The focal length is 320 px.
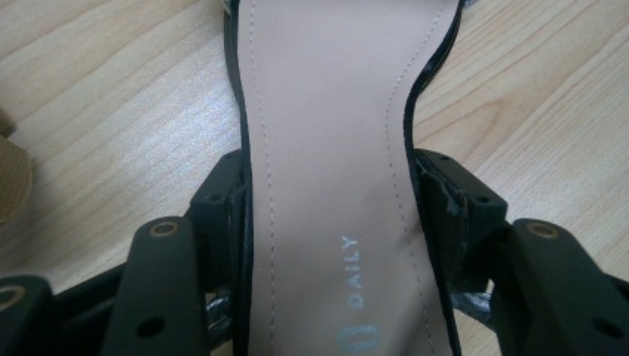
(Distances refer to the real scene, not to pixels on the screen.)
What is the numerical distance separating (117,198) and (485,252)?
11.2 cm

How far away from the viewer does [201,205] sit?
7.4 cm

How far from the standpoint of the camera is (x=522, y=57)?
5.39 inches

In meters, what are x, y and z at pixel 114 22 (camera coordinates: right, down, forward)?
(-0.069, -0.054, 0.110)

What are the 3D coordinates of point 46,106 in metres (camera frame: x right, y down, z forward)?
(-0.088, -0.024, 0.106)

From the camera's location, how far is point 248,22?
0.10 metres

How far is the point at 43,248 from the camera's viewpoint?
0.10 metres

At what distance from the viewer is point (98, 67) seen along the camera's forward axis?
0.357 feet

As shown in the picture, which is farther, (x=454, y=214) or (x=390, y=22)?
(x=390, y=22)

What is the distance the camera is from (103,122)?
10.8cm

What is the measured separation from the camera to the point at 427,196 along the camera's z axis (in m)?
0.09

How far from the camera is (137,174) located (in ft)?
0.36

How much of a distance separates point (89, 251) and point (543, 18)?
20.2 centimetres

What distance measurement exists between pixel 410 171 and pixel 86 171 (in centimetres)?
10.4

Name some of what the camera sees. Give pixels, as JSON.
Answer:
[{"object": "insole", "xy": [327, 149]}]

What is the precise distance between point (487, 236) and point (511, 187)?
7.3 centimetres

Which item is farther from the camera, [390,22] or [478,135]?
[478,135]

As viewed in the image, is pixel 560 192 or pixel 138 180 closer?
pixel 138 180
